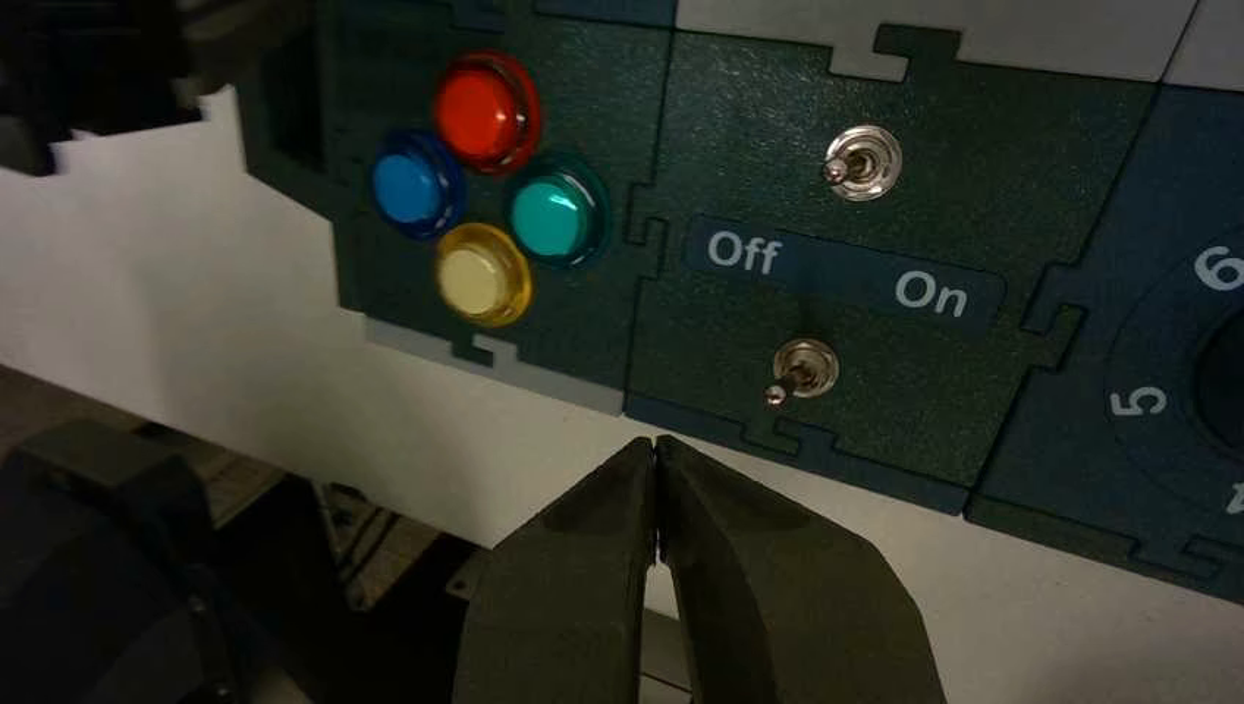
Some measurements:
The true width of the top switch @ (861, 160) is 0.017 metres.
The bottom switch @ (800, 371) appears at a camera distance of 0.167 metres.
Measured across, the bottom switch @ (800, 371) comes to 0.018 metres.
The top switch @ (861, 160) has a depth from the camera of 0.144 metres.
